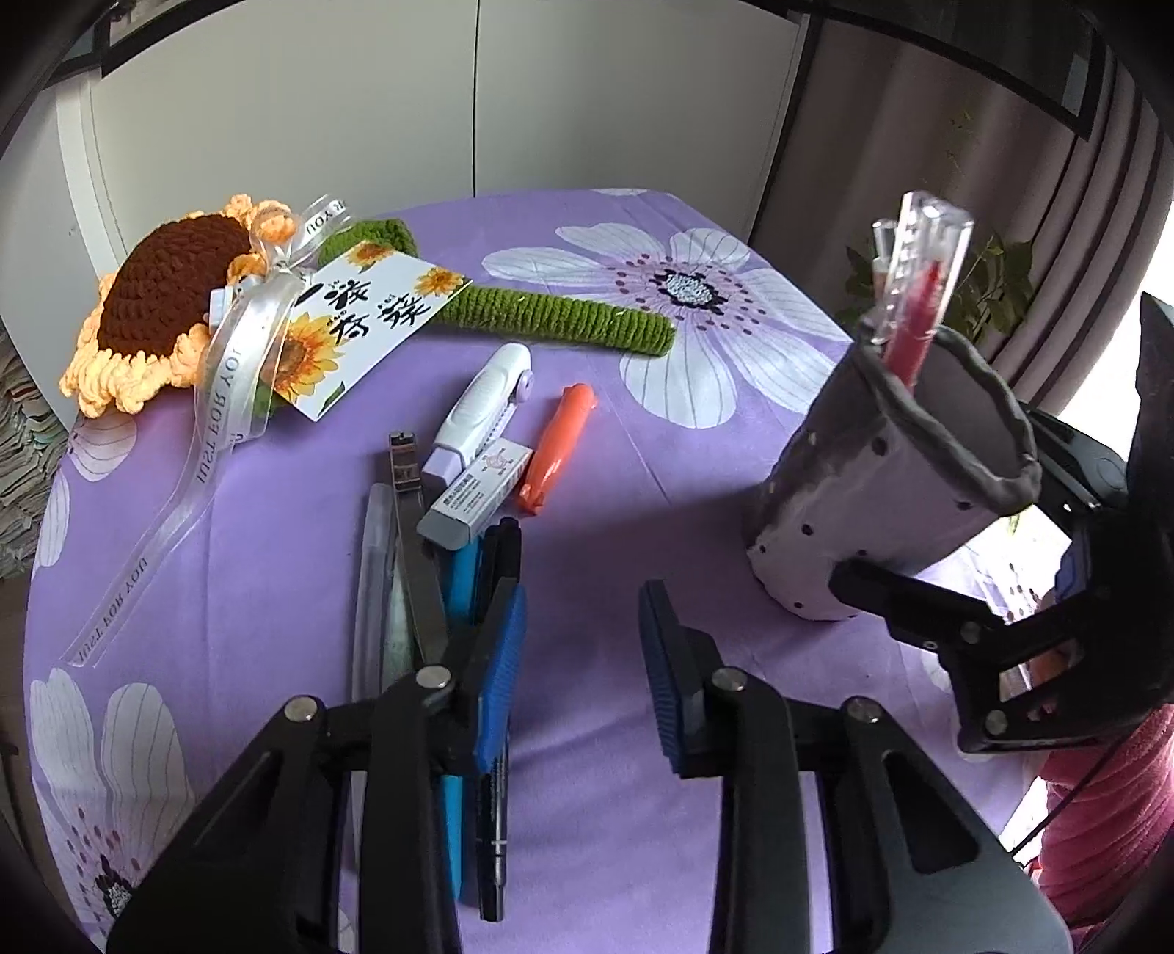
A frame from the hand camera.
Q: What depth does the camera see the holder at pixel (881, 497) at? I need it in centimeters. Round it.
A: 10 centimeters
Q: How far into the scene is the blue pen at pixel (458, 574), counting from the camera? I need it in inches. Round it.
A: 6 inches
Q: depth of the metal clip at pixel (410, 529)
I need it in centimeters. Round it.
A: 14 centimeters
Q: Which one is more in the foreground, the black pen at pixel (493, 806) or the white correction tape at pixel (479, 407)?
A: the black pen
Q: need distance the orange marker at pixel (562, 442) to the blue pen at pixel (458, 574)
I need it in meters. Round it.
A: 0.07 meters
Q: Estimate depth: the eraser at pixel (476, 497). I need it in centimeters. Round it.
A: 15 centimeters
